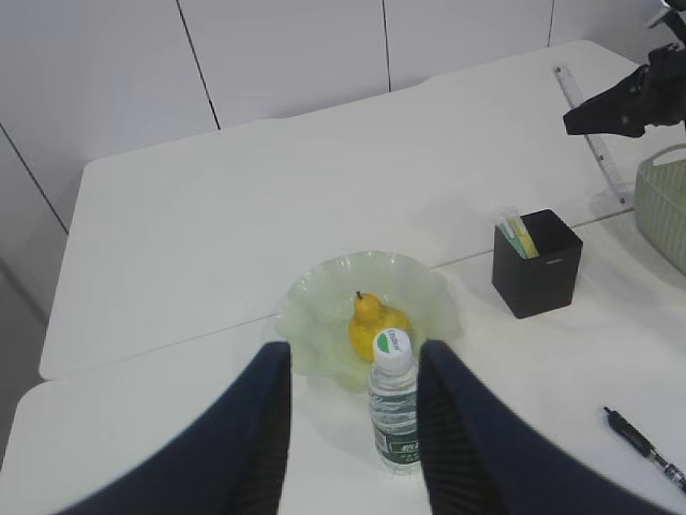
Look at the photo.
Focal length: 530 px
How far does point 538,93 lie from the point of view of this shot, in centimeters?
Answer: ~109.3 cm.
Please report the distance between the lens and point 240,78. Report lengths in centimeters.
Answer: ~112.5 cm.
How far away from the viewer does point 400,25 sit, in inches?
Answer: ~44.9 in.
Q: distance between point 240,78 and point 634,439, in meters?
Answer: ~0.953 m.
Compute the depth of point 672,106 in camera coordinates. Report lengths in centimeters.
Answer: ~47.7 cm.
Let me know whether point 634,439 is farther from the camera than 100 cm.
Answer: Nope.
